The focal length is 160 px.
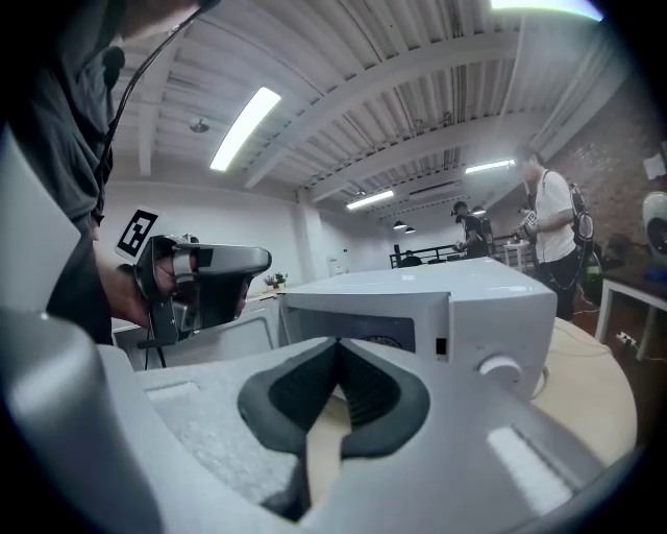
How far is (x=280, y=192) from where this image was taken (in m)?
3.10

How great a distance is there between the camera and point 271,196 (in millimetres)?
2912

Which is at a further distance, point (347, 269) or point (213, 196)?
point (347, 269)

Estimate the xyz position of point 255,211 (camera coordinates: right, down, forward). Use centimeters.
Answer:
(-151.4, -96.5, 266.0)

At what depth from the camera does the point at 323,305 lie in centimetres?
25.2

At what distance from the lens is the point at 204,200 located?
193.4 cm

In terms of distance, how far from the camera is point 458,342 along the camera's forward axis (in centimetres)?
11.3

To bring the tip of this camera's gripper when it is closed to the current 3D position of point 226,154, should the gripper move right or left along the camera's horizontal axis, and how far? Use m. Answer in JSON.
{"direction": "left", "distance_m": 1.145}

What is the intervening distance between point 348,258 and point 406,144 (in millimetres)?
3339

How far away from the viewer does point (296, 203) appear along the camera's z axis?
3.41m

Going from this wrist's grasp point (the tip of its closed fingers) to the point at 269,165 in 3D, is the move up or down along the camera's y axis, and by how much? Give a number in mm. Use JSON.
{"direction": "up", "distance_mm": 1505}

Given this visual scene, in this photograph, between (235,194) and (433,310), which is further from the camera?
(235,194)

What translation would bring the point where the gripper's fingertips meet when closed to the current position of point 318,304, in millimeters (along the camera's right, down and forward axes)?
(-26, 15, 154)

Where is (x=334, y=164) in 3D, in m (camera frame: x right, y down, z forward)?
(-0.074, -1.904, 2.754)

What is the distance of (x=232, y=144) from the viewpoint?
115.3 cm

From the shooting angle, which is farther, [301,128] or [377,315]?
[301,128]

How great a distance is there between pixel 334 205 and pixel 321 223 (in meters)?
0.82

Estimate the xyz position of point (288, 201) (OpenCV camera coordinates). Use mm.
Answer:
(-1085, -1346, 3248)

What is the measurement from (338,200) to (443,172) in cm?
300.3

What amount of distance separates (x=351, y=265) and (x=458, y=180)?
12.785 ft

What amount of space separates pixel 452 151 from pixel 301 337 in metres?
4.07

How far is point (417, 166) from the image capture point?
3.08 metres

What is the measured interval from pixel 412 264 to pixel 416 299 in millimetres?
3391

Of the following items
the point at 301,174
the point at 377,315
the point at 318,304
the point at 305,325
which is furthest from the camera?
the point at 301,174

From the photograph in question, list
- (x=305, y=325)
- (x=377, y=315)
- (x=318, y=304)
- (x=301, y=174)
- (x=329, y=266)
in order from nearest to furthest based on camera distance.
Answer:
(x=377, y=315) → (x=318, y=304) → (x=305, y=325) → (x=301, y=174) → (x=329, y=266)

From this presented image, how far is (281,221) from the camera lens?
3.12 metres

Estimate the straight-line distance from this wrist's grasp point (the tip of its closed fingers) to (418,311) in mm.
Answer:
106
